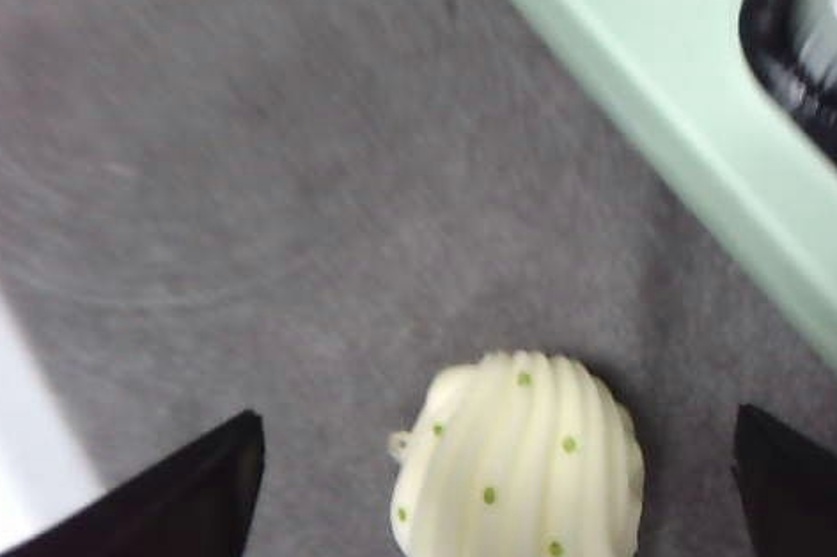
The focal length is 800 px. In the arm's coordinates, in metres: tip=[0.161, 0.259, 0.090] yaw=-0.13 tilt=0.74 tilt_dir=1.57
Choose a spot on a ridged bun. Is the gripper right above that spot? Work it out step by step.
Ridged bun: pixel (520, 488)
Spot straight below the gripper: (524, 462)
Offset right in the picture ≈ -0.001 m
Offset up in the picture ≈ -0.005 m
Picture right, in the arm's axes = (cos(yaw), sin(yaw)) = (cos(-0.13), sin(-0.13)) = (0.992, -0.130)
Picture up, in the arm's axes = (-sin(yaw), cos(yaw)) = (0.130, 0.992)
Move = offset right × picture right + offset up × picture up = -0.001 × (0.992, -0.130) + (-0.005) × (0.130, 0.992) = (-0.002, -0.005) m
New position = tip + move = (0.161, 0.259) + (-0.002, -0.005) = (0.159, 0.254) m
Length of the move = √((-0.002)² + (-0.005)²) = 0.005 m
Lined up (within 0.02 m)? 0.005 < 0.02, so yes
